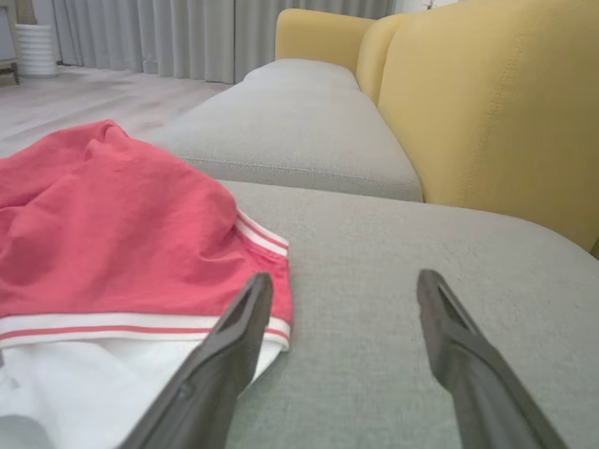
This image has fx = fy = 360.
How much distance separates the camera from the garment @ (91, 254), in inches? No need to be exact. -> Somewhere near 9 inches.
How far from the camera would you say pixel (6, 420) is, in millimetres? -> Approximately 158 millimetres.
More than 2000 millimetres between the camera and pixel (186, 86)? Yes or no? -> Yes
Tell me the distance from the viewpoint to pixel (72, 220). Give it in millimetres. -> I'd say 261 millimetres.
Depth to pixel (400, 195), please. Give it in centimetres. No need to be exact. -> Looks like 68 centimetres.
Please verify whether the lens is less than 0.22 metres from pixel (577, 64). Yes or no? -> No
